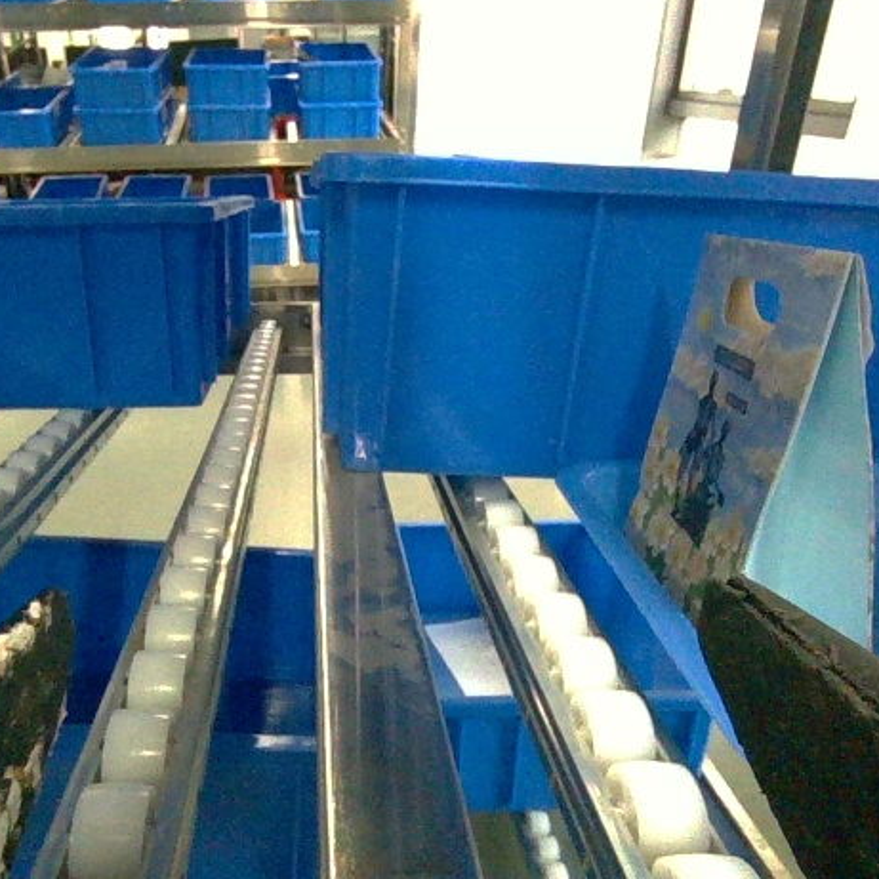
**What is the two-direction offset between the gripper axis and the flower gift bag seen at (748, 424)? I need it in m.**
You'd move 0.149 metres right and 0.070 metres down.

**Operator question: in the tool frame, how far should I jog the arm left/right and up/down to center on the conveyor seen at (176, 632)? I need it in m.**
Move the gripper 0.075 metres left and 0.176 metres down.

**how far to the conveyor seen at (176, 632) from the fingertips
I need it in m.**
It's 0.258 metres.

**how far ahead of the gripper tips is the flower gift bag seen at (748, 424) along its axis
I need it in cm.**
Close to 17.3 centimetres.

